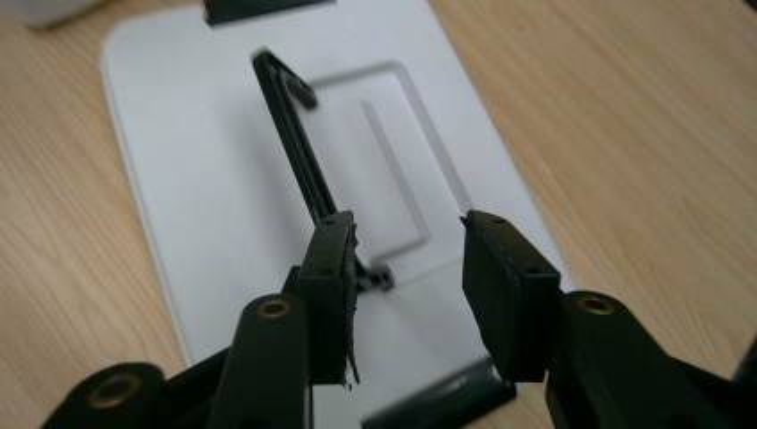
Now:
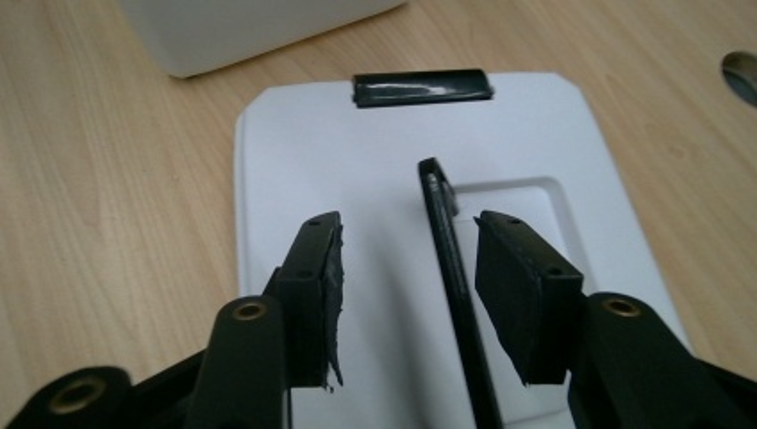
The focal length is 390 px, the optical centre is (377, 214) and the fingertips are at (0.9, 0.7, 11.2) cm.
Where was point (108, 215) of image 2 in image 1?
[4, 167]
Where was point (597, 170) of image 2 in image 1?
[436, 49]
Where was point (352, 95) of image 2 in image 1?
[205, 17]
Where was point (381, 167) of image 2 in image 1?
[238, 78]
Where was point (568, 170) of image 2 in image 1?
[409, 51]
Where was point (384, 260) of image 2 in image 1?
[264, 153]
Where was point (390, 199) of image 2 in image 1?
[250, 104]
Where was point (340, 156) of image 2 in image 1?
[204, 72]
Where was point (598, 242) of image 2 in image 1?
[444, 109]
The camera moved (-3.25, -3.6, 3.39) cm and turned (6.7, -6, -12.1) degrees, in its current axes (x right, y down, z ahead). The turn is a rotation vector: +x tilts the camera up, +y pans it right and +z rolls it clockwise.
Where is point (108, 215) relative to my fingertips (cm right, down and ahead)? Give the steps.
In image 1: (4, 167)
Lens distortion: small
Without the rotation = (4, 167) rotated by (-6.7, 6, 12.1) degrees = (92, 149)
Shift in y = 149 - 215 = -66 px
Pixels from centre = 149 - 214 = -65 px
Depth = (focal length * move down - pixels from centre * move ahead) / shift = (390 * (-3.6) - (-65) * 3.39) / (-66) = (-1404 - (-220.35)) / (-66) = -1183.65 / (-66) = 17.9 cm
Right of the camera: about -12.5 cm
Down from the camera: about 0.1 cm
Offset = (right, down, depth) - fingertips = (-12.5, 0.1, 17.9) - (0.9, 0.7, 11.2) = (-13.4, -0.6, 6.7) cm
If I closed now, would that point be between the fingertips? no
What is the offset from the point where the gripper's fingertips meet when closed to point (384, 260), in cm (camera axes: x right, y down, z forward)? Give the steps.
In image 1: (264, 153)
Lens distortion: small
Without the rotation = (264, 153) rotated by (-6.7, 6, 12.1) degrees = (318, 182)
Shift in y = 182 - 260 = -78 px
Pixels from centre = 182 - 214 = -32 px
Depth = (focal length * move down - pixels from centre * move ahead) / shift = (390 * (-3.6) - (-32) * 3.39) / (-78) = (-1404 - (-108.48)) / (-78) = -1295.52 / (-78) = 16.6 cm
Right of the camera = (x - centre x) * depth / focal length = (384 - 377) * 16.6 / 390 = 0.3 cm
Down from the camera = (y - centre y) * depth / focal length = (260 - 214) * 16.6 / 390 = 2.0 cm
Offset = (right, down, depth) - fingertips = (0.3, 2.0, 16.6) - (0.9, 0.7, 11.2) = (-0.6, 1.3, 5.4) cm
If I closed now, would that point be between the fingertips? no
